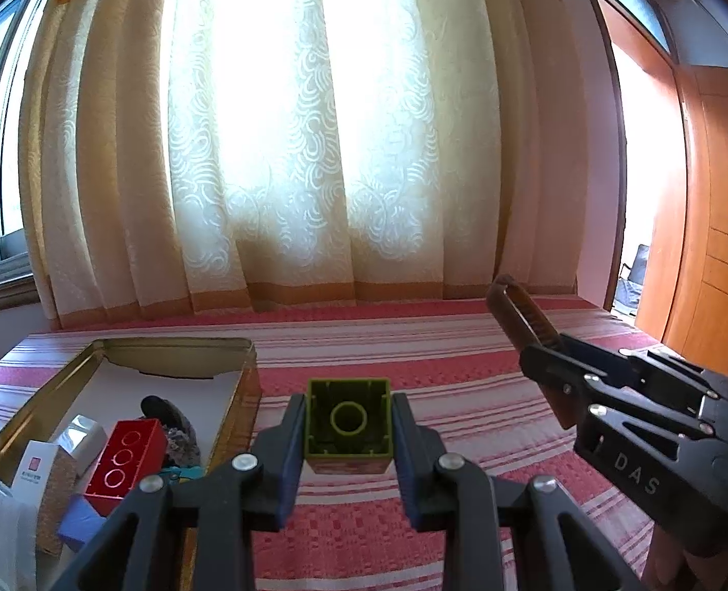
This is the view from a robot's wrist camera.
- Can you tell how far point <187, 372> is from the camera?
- It's 27.1 centimetres away.
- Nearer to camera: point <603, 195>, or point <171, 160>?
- Pretty sure it's point <171, 160>.
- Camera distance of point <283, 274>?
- Estimated at 45.7 centimetres.
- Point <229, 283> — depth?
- Looks like 42.8 centimetres.
